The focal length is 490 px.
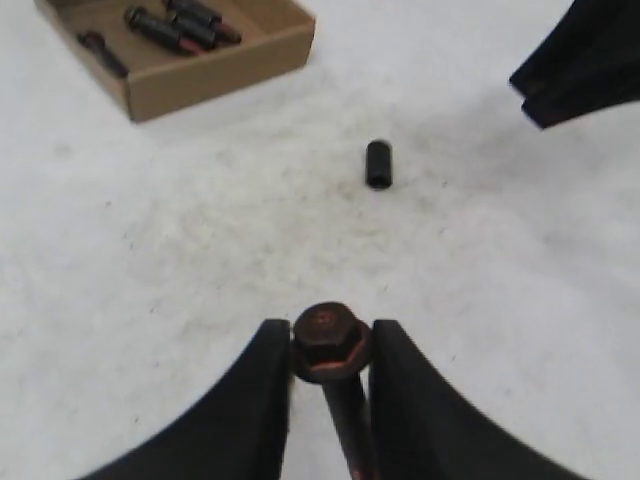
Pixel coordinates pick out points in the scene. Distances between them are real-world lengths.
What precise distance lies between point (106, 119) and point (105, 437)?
200mm

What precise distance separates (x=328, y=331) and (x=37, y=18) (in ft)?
1.26

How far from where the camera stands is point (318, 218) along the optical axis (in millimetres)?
308

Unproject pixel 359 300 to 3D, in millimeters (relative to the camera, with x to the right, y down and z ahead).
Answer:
(22, 46, 277)

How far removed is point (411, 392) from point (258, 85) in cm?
32.6

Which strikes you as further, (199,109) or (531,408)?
(199,109)

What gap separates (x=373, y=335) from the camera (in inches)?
4.30

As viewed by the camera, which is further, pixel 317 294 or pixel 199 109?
pixel 199 109

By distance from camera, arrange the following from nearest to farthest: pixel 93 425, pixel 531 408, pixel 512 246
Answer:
pixel 93 425, pixel 531 408, pixel 512 246

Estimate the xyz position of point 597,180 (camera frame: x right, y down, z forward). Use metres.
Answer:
(0.212, -0.029, 0.382)

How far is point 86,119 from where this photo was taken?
322mm

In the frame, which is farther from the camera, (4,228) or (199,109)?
(199,109)

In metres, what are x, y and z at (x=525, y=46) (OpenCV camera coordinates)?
(0.201, -0.170, 0.491)

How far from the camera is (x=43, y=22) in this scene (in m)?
0.37

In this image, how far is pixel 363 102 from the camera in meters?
0.39

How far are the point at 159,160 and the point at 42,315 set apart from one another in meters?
0.12

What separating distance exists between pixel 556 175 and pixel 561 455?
0.21m

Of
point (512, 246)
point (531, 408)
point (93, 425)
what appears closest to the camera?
point (93, 425)

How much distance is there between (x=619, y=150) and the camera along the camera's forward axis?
0.41 meters

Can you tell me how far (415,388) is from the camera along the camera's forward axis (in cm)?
8.5

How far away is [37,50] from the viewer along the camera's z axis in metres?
0.35

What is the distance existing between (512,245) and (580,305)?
5.3cm

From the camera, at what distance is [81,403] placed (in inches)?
8.60
